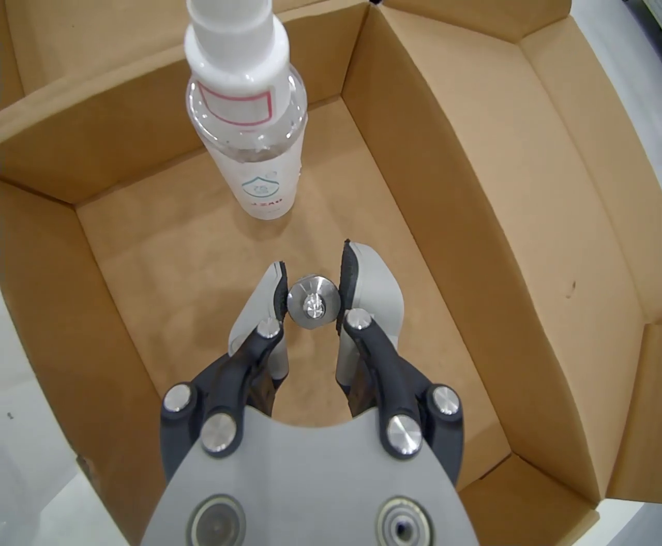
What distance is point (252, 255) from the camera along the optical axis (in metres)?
0.171

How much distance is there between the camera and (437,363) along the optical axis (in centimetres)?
18.3

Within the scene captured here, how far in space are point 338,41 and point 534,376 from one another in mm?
232

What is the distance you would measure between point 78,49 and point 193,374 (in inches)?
10.03

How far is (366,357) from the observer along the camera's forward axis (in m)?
0.080

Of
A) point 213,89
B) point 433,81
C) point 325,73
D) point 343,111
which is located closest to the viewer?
point 213,89

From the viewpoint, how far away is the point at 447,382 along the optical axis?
0.182m

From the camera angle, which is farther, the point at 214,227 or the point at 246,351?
the point at 214,227

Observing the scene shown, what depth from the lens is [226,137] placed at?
0.259ft

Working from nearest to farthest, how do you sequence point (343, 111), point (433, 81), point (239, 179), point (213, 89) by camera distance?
point (213, 89)
point (239, 179)
point (433, 81)
point (343, 111)

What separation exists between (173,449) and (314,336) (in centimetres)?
11.7

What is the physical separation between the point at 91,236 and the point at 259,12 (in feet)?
0.584

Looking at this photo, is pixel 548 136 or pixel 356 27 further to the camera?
pixel 548 136

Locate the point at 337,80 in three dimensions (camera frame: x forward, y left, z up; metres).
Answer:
(0.170, -0.012, 0.129)

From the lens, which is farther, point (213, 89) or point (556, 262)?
point (556, 262)

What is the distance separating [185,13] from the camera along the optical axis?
0.177 m

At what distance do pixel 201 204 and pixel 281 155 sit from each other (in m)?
0.103

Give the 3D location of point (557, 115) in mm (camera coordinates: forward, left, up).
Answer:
(216, -230, 143)

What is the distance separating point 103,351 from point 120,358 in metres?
0.013

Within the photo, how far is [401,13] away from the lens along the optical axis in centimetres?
13.0

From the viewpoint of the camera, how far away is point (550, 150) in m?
0.179

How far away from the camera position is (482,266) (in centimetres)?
14.2

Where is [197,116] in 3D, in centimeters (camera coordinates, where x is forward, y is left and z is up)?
(7.6, 3.9, 4.7)
